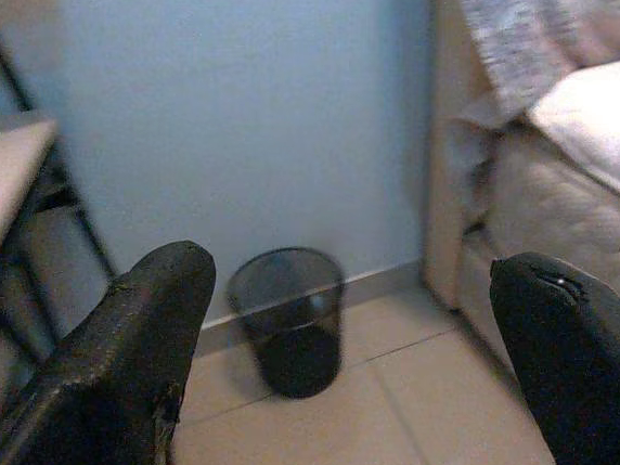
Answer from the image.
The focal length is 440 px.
Input: Is the surface at (609, 334) nearer to the point the photo was taken from than the surface at (330, 279)? Answer yes or no.
Output: yes
Input: Which of the surface at (417, 106) or the surface at (516, 97) is the shorter distance from the camera?
Output: surface at (516, 97)
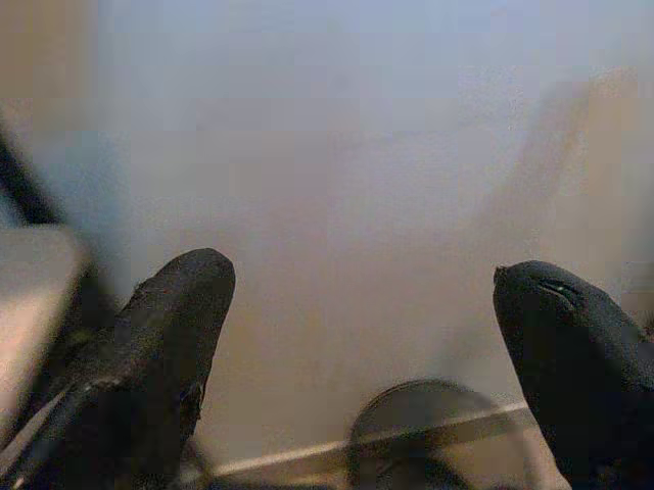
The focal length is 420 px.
Input: Is the surface at (263, 17) nearer to the point the photo was taken from than the surface at (34, 340)? Answer yes or no.
Output: no
Input: Which of the surface at (591, 304) or the surface at (596, 106) is the shorter distance from the camera?
Output: surface at (591, 304)
